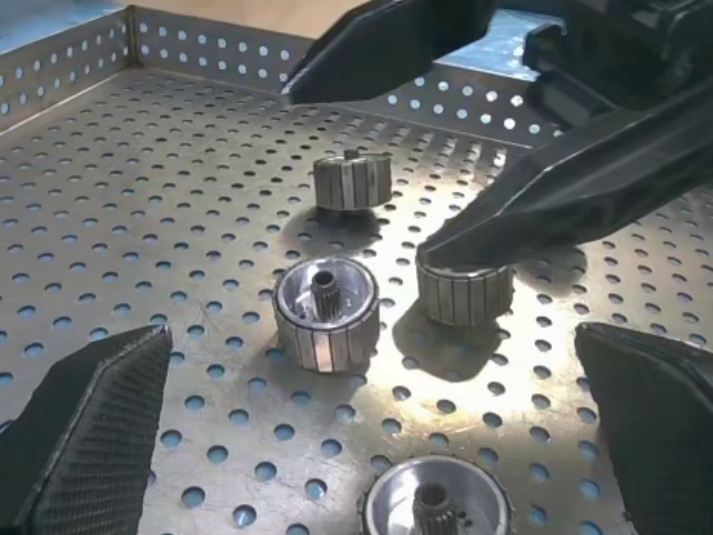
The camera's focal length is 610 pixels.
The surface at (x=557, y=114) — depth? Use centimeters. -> Depth: 20.0 cm.
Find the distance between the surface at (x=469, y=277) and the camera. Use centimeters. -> Approximately 21.0 cm.
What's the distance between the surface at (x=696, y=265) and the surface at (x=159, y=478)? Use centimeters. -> My estimate is 24.7 cm.
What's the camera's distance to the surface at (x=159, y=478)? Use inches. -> The camera is 6.2 in from the surface at (x=159, y=478).
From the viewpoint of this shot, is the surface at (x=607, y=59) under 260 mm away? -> yes
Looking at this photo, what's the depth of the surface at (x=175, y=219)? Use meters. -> The depth is 0.265 m.
